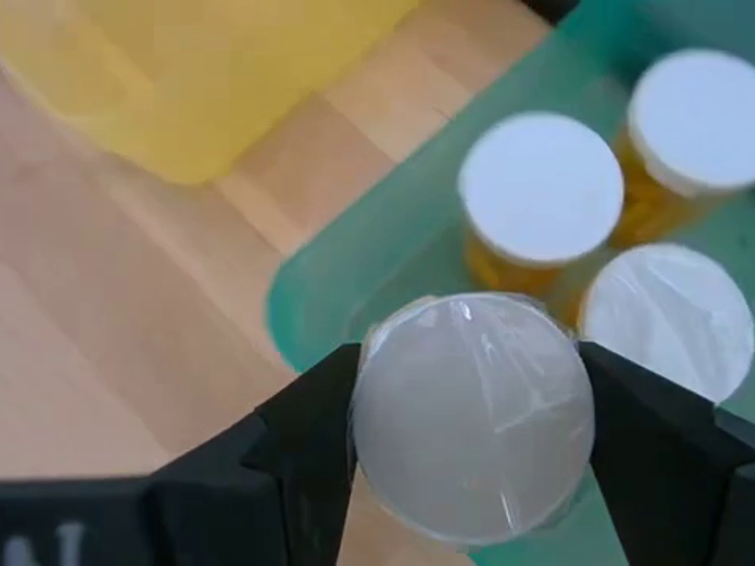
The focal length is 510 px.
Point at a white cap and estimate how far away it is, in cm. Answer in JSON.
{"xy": [541, 178], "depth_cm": 14.4}
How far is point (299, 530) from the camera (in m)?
0.065
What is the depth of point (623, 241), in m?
0.201
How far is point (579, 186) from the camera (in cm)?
14.3
